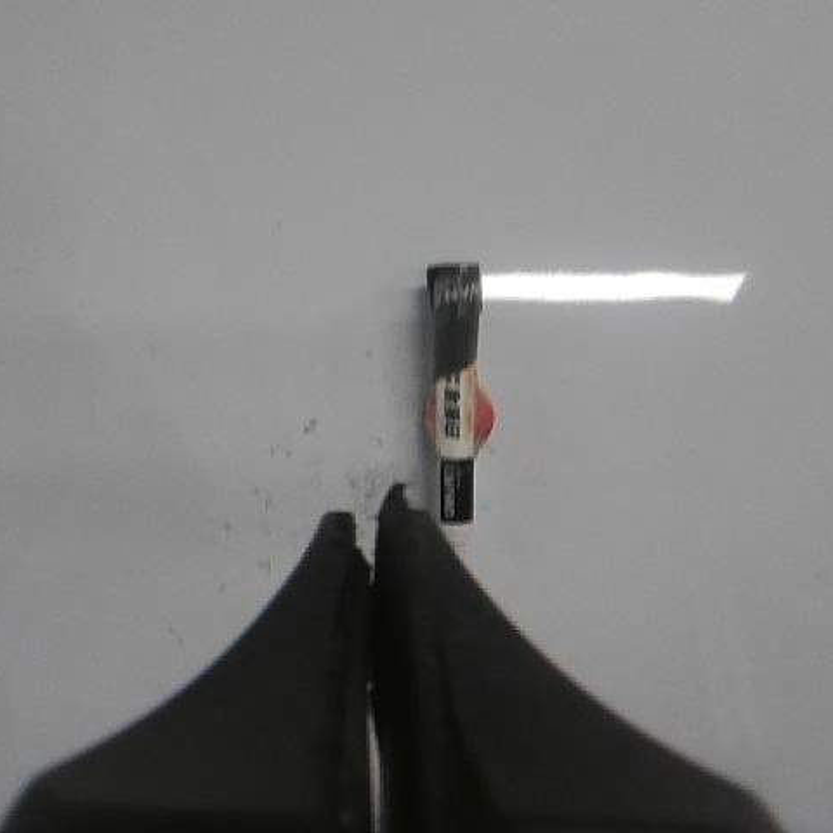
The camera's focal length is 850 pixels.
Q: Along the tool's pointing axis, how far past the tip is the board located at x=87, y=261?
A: 10.4 in
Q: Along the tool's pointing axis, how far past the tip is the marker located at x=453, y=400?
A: 8.7 in
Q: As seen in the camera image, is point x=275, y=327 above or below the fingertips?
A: above
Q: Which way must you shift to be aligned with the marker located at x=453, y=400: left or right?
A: right
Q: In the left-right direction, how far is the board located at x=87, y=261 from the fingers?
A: left: 4.7 in
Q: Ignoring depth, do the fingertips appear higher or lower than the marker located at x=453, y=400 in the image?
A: lower
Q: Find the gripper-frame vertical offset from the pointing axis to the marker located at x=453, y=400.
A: down: 2.2 in
